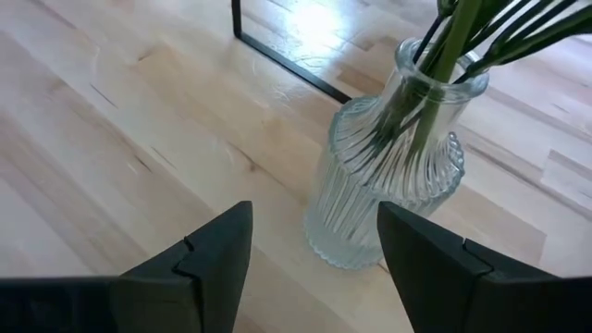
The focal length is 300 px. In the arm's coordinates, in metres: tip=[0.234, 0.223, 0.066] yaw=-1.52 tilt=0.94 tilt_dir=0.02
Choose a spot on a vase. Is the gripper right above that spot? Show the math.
Vase: pixel (381, 166)
Going straight down, the gripper lands at: (306, 273)
Offset right in the image ≈ 0.023 m
Offset up in the image ≈ 0.020 m
Image right, in the arm's axes = (cos(yaw), sin(yaw)) = (cos(-1.52), sin(-1.52)) = (0.051, -0.999)
Image up, in the arm's axes = (-sin(yaw), cos(yaw)) = (0.999, 0.051)
Move = offset right × image right + offset up × image up = 0.023 × (0.051, -0.999) + 0.020 × (0.999, 0.051) = (0.021, -0.022) m
New position = tip + move = (0.234, 0.223) + (0.021, -0.022) = (0.255, 0.201) m
Length of the move = √(0.021² + (-0.022)²) = 0.030 m
Lined up (within 0.02 m)? 0.030 ≥ 0.02, so no
